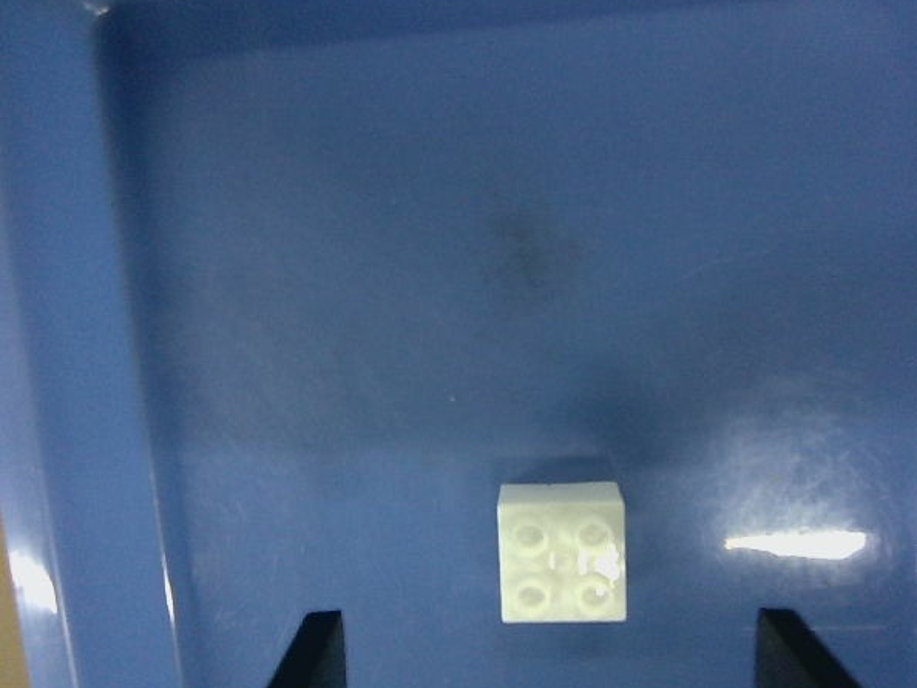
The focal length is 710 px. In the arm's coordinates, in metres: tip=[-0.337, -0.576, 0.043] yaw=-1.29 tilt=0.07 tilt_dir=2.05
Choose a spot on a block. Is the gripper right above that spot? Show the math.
Block: at (561, 532)
Going straight down, the gripper lands at: (553, 574)
Gap right in the image ≈ 0.002 m
Gap up in the image ≈ 0.011 m
Image right, in the arm's axes = (cos(yaw), sin(yaw)) = (cos(-1.29), sin(-1.29)) = (0.277, -0.961)
Image up, in the arm's axes = (-sin(yaw), cos(yaw)) = (0.961, 0.277)
Move = gap right × image right + gap up × image up = 0.002 × (0.277, -0.961) + 0.011 × (0.961, 0.277) = (0.011, 0.001) m
Target = tip + move = (-0.337, -0.576) + (0.011, 0.001) = (-0.326, -0.575) m
Distance to move = √(0.011² + 0.001²) = 0.011 m
Lined up (within 0.02 m)? 0.011 < 0.02, so yes
